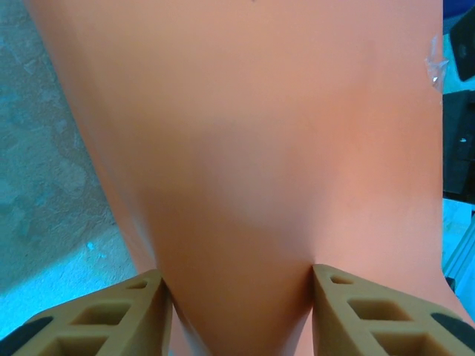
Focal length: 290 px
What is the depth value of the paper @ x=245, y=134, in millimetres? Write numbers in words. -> Eighty-nine millimetres.
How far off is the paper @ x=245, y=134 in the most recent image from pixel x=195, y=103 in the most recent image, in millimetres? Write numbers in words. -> Eighteen millimetres.
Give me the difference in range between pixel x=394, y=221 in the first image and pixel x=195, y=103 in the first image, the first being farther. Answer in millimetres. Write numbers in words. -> Sixty-four millimetres.
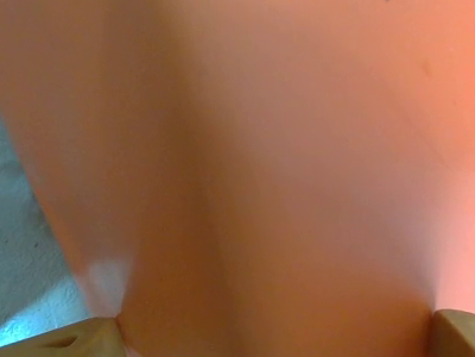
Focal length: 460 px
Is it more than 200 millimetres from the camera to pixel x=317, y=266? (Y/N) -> N.
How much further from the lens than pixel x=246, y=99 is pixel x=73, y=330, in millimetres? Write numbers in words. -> Twenty-five millimetres.
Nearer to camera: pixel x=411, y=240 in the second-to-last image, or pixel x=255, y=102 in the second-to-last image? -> Pixel x=255, y=102 in the second-to-last image.
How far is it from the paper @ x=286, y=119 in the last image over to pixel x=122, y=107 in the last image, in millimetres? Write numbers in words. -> Twenty-three millimetres.
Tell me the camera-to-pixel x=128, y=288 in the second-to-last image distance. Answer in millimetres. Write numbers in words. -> Seventy-nine millimetres.
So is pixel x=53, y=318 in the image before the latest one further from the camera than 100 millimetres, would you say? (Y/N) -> N.
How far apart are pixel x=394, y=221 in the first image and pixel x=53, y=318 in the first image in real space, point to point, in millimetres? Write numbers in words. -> One hundred forty-seven millimetres.
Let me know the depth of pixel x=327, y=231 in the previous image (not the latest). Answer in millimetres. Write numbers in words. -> One hundred thirteen millimetres.
